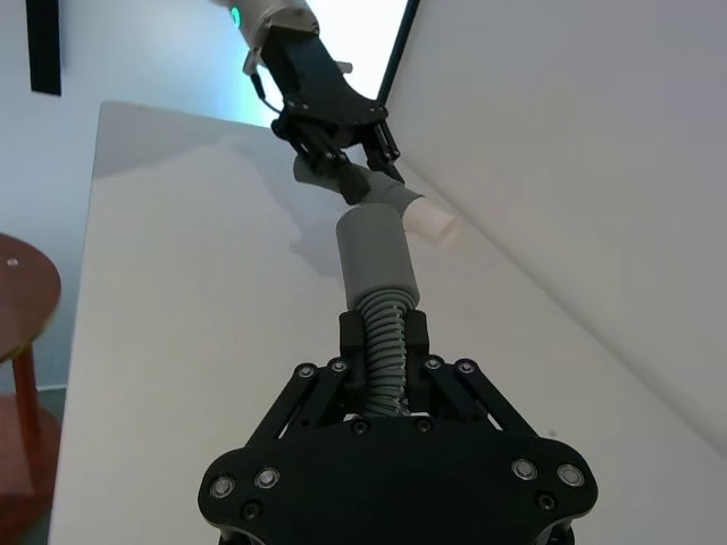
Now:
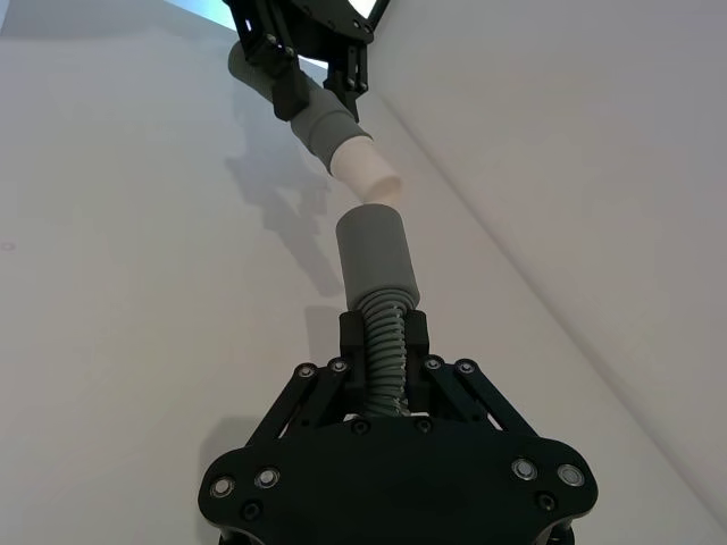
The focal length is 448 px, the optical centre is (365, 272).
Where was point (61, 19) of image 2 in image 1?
[121, 157]
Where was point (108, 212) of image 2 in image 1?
[174, 310]
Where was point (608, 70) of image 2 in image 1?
[589, 107]
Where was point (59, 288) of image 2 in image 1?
[145, 377]
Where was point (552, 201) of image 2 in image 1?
[564, 231]
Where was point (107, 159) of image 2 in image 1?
[168, 266]
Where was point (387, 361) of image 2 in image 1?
moved
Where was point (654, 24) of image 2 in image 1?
[620, 62]
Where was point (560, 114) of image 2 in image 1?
[555, 151]
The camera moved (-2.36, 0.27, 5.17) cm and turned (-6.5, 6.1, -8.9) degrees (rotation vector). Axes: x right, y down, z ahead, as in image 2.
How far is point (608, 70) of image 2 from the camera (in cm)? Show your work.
In image 1: (589, 107)
Lens distortion: small
Without the rotation = (589, 107) rotated by (6.5, -6.1, 8.9) degrees = (567, 90)
Disparity in x = 567 - 608 = -41 px
Pixels from centre = 567 - 365 = 202 px
Depth = (focal length * move right - pixels from centre * move ahead) / disparity = (448 * (-2.36) - 202 * 5.17) / (-41) = (-1057.28 - 1044.34) / (-41) = -2101.62 / (-41) = 51.3 cm
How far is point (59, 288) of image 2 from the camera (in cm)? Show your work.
In image 1: (145, 377)
Lens distortion: small
Without the rotation = (145, 377) rotated by (6.5, -6.1, 8.9) degrees = (76, 289)
Disparity in x = 76 - 59 = 17 px
Pixels from centre = 76 - 365 = -289 px
Depth = (focal length * move right - pixels from centre * move ahead) / disparity = (448 * (-2.36) - (-289) * 5.17) / 17 = (-1057.28 - (-1494.13)) / 17 = 436.85 / 17 = 25.7 cm
